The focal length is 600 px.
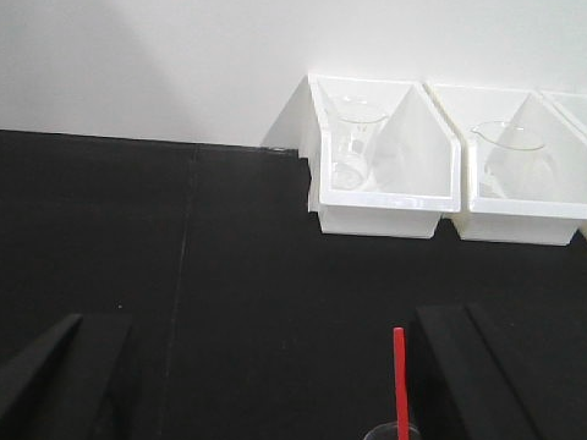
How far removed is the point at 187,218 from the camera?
671 mm

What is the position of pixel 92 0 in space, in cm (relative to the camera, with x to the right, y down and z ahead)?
(-24.2, -26.4, 71.2)

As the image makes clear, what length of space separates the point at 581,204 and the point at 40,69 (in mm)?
658

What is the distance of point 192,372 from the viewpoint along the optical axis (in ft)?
1.62

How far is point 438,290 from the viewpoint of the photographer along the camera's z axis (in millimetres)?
618

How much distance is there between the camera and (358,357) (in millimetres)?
530

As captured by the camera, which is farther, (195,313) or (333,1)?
(333,1)

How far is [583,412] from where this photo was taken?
51.0 centimetres

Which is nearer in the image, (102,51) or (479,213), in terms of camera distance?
(479,213)

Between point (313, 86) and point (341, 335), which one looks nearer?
point (341, 335)

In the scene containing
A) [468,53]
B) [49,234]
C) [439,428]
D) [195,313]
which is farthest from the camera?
[468,53]

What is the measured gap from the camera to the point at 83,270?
578mm

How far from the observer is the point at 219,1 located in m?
0.72

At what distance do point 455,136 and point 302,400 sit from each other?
347 millimetres

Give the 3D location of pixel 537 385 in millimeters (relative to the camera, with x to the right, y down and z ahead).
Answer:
(36, 25, 93)

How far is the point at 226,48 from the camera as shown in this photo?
758mm

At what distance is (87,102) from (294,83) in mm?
273

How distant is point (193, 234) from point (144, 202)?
3.24 inches

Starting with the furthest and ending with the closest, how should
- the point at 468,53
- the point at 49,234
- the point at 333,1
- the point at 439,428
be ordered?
the point at 468,53 → the point at 333,1 → the point at 49,234 → the point at 439,428

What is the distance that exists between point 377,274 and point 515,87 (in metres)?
0.37

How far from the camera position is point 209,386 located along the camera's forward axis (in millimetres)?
483

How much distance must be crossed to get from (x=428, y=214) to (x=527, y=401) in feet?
1.92

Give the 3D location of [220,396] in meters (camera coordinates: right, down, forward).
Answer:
(-0.057, 0.138, 0.477)
